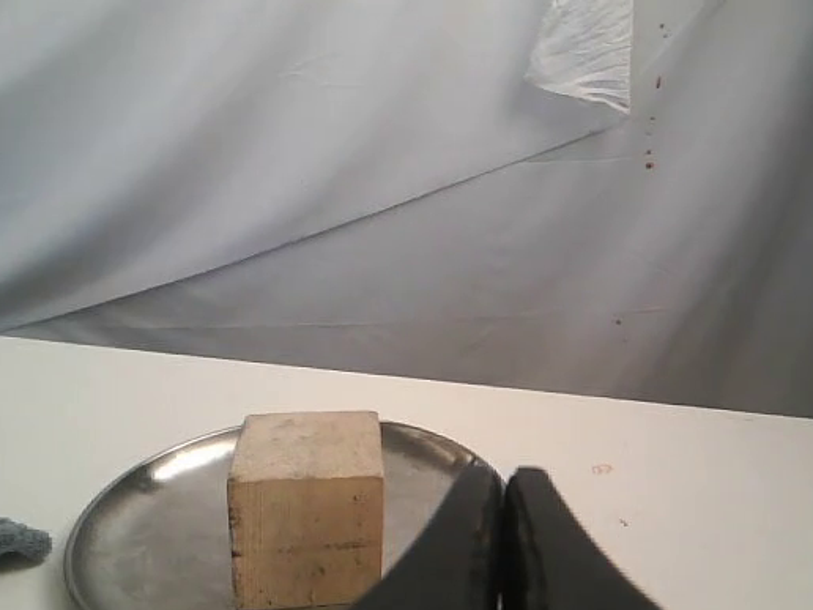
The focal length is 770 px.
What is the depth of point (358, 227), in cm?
120.6
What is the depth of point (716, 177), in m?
1.16
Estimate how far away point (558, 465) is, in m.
0.59
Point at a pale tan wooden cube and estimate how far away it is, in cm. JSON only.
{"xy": [306, 481], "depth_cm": 40.0}
